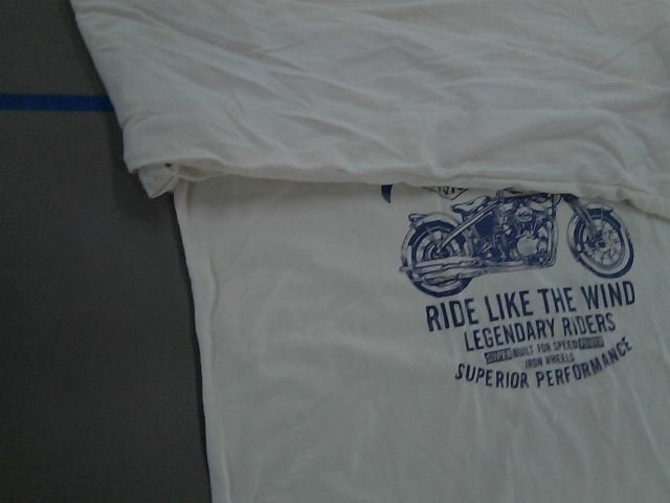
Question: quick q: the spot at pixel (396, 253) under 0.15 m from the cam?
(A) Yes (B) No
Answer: (B) No

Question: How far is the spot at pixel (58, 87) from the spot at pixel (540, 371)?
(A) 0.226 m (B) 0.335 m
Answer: (B) 0.335 m

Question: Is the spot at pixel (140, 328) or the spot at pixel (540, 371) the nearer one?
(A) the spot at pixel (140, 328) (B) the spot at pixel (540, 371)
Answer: (A) the spot at pixel (140, 328)

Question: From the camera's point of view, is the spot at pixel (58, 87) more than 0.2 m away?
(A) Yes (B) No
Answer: (A) Yes

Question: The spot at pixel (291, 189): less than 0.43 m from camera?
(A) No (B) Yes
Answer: (B) Yes

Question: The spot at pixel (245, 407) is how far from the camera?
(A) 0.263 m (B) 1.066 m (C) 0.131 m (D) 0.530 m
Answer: (A) 0.263 m

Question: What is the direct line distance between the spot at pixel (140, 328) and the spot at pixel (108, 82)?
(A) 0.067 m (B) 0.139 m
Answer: (B) 0.139 m

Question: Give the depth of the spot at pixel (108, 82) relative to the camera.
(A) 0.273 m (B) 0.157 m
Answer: (A) 0.273 m

